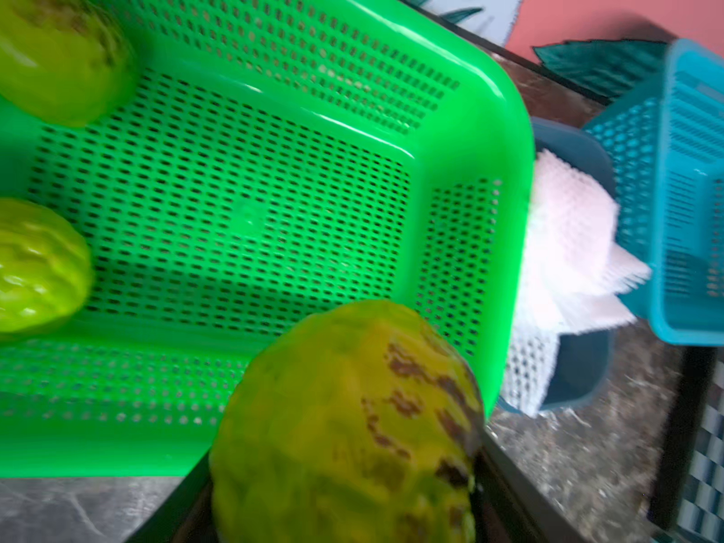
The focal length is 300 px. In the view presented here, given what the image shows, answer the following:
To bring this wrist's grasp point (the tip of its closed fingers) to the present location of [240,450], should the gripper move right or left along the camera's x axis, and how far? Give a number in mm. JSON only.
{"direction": "left", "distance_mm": 21}

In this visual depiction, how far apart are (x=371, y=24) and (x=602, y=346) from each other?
1.130ft

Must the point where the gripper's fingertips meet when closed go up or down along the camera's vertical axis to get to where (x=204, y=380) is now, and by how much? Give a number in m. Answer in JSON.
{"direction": "down", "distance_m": 0.019}

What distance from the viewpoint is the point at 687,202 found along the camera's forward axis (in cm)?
47.2

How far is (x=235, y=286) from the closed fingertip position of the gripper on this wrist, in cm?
17.6

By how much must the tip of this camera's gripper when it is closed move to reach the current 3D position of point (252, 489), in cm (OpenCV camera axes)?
(-1.7, -1.0, -4.0)

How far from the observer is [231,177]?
23.5cm

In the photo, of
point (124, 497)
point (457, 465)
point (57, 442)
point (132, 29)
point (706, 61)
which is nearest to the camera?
point (457, 465)

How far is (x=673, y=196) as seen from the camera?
1.503ft

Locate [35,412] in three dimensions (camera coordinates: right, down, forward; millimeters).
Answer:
(-153, 62, 139)

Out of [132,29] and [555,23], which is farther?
[555,23]

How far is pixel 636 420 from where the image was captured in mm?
443

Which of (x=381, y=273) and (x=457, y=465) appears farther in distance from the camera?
(x=381, y=273)

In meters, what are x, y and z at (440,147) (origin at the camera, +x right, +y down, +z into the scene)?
(0.069, -0.103, 0.270)

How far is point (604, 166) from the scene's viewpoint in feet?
1.000

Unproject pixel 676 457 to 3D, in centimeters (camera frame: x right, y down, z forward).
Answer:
(44.3, 24.5, 45.1)

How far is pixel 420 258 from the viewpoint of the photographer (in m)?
0.288

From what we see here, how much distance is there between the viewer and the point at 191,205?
225mm

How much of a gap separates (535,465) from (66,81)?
523mm

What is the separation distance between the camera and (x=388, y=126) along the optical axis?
27.0 cm

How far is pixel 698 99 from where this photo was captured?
13.42 inches

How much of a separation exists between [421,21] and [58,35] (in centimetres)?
19.8

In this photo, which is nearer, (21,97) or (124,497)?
(21,97)

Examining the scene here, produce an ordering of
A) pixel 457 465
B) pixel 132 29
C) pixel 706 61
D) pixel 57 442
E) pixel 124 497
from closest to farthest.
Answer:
pixel 457 465 → pixel 57 442 → pixel 132 29 → pixel 124 497 → pixel 706 61

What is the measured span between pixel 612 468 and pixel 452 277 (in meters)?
0.392

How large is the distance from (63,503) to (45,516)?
0.011 meters

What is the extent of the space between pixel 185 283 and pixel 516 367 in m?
0.275
